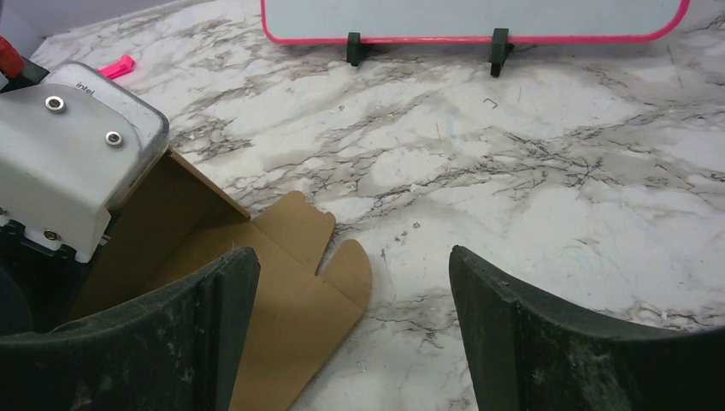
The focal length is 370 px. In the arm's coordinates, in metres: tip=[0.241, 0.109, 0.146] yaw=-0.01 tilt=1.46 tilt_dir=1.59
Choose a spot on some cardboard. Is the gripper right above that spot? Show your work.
Cardboard: pixel (182, 223)
Going straight down, the gripper lands at: (410, 338)
Offset right in the picture ≈ -0.193 m
Offset up in the picture ≈ 0.104 m
Picture right, in the arm's axes = (cos(yaw), sin(yaw)) = (cos(-0.01), sin(-0.01)) = (1.000, -0.010)
Picture up, in the arm's axes = (-sin(yaw), cos(yaw)) = (0.010, 1.000)
Move = offset right × picture right + offset up × picture up = -0.193 × (1.000, -0.010) + 0.104 × (0.010, 1.000) = (-0.192, 0.106) m
Goal = tip + move = (0.241, 0.109) + (-0.192, 0.106) = (0.049, 0.215) m
Distance to move = √((-0.192)² + 0.106²) = 0.219 m
Lined up (within 0.02 m)? 0.219 ≥ 0.02, so no
